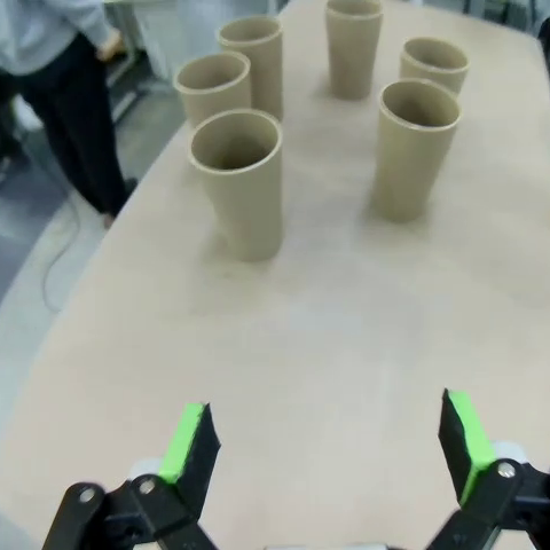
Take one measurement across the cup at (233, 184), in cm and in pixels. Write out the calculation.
Physical size ≈ 7.5 cm
Edges: (203, 185), (281, 184)
Size in the image = √((281 - 203)² + (185 - 184)²) = 78 px
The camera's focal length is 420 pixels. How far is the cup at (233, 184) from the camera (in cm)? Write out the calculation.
Depth = focal length · physical size / size in the image = 420 · 7.5 / 78 = 40.4 cm
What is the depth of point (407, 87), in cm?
40.4
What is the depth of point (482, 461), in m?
0.091
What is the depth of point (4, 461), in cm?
37.7
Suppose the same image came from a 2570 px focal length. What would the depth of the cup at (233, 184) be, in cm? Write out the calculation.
Depth = focal length · physical size / size in the image = 2570 · 7.5 / 78 = 247.1 cm
